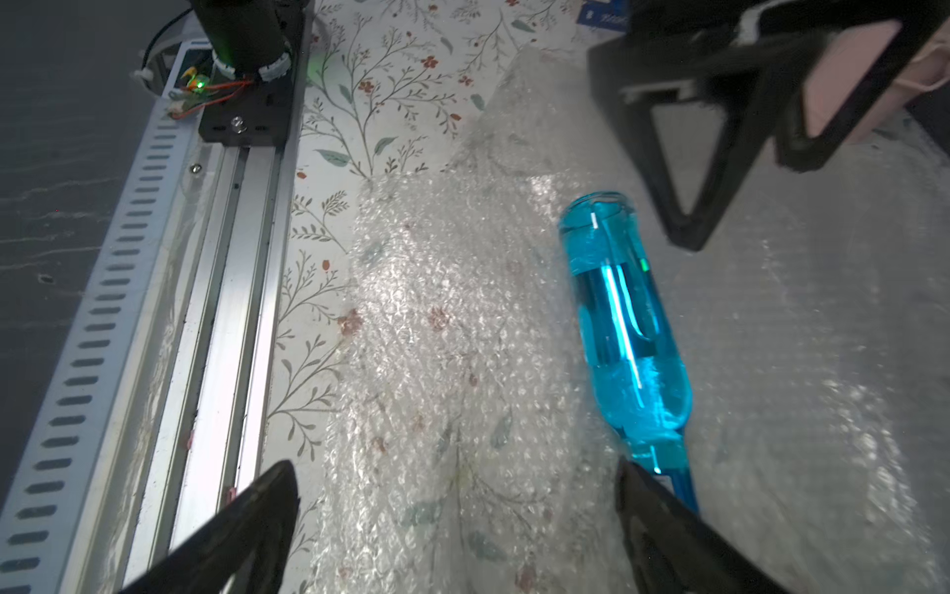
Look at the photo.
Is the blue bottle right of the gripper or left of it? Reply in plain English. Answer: The blue bottle? right.
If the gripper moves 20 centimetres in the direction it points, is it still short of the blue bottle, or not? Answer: no
